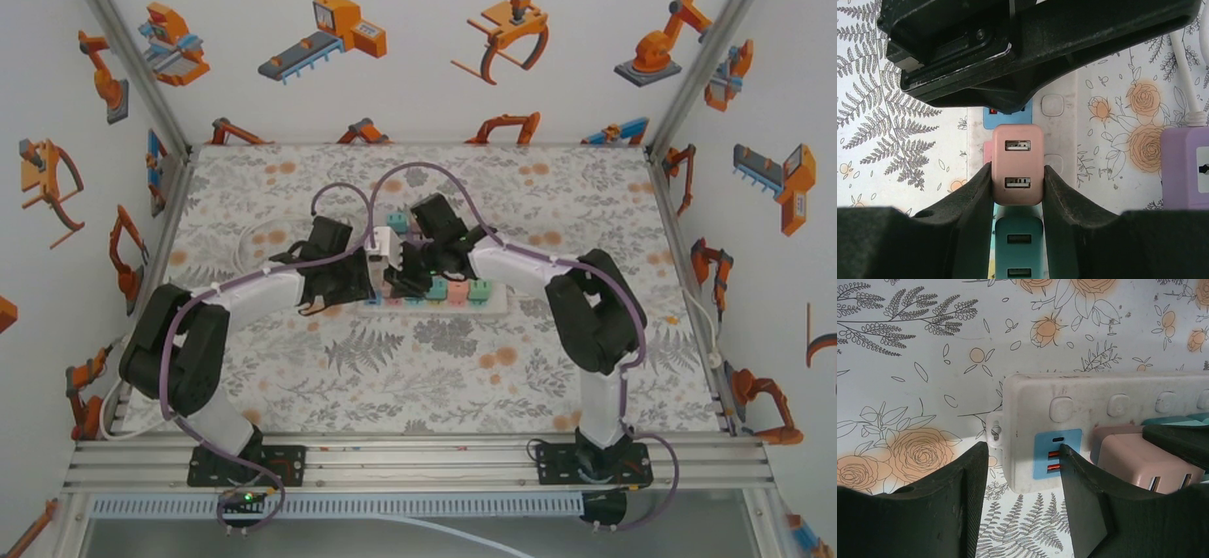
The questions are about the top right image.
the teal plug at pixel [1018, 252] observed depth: 13 cm
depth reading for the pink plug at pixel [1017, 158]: 12 cm
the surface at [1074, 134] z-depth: 17 cm
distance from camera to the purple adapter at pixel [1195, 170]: 18 cm
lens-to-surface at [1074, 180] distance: 17 cm
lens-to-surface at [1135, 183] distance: 21 cm
